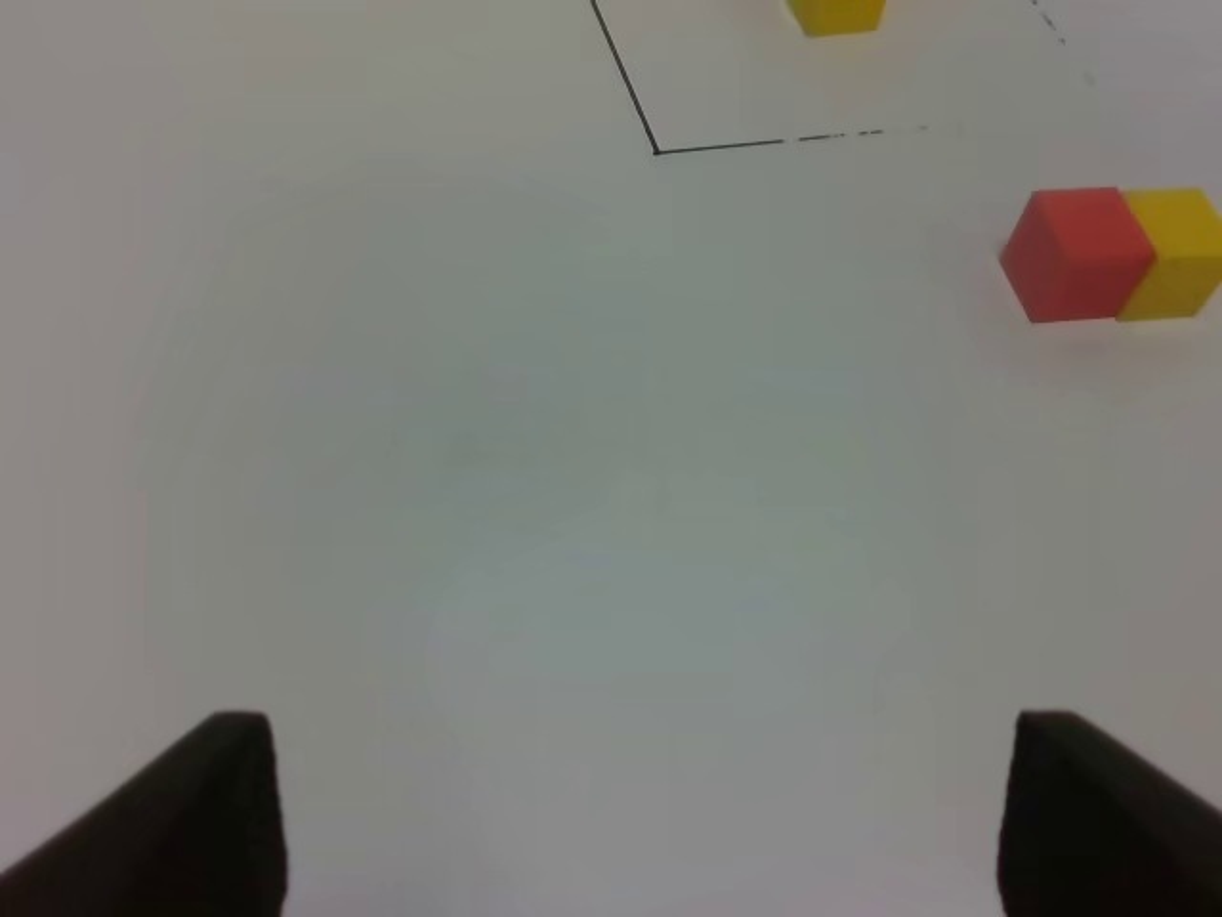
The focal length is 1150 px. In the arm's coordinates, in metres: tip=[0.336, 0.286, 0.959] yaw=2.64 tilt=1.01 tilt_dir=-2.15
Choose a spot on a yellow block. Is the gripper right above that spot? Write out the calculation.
Yellow block: pixel (1180, 224)
Where the gripper would land: below the picture
Gap right in the picture ≈ 0.240 m
Gap up in the picture ≈ 0.292 m
Picture right, in the arm's axes = (cos(yaw), sin(yaw)) = (cos(2.64), sin(2.64)) = (-0.877, 0.481)
Picture up, in the arm's axes = (-sin(yaw), cos(yaw)) = (-0.481, -0.877)
Move = gap right · picture right + gap up · picture up = 0.240 · (-0.877, 0.481) + 0.292 · (-0.481, -0.877) = (-0.351, -0.141) m
Target = tip + move = (0.336, 0.286) + (-0.351, -0.141) = (-0.015, 0.145) m
Length of the move = √((-0.351)² + (-0.141)²) = 0.378 m
Lined up (within 0.02 m)? 0.378 ≥ 0.02, so no
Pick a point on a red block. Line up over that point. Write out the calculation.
Red block: pixel (1079, 253)
Where the gripper would land: below the picture
Gap right in the picture ≈ 0.199 m
Gap up in the picture ≈ 0.278 m
Picture right, in the arm's axes = (cos(yaw), sin(yaw)) = (cos(2.64), sin(2.64)) = (-0.877, 0.481)
Picture up, in the arm's axes = (-sin(yaw), cos(yaw)) = (-0.481, -0.877)
Move = gap right · picture right + gap up · picture up = 0.199 · (-0.877, 0.481) + 0.278 · (-0.481, -0.877) = (-0.308, -0.148) m
Target = tip + move = (0.336, 0.286) + (-0.308, -0.148) = (0.028, 0.138) m
Length of the move = √((-0.308)² + (-0.148)²) = 0.342 m
Lined up to begin with (within 0.02 m)? 0.342 ≥ 0.02, so no
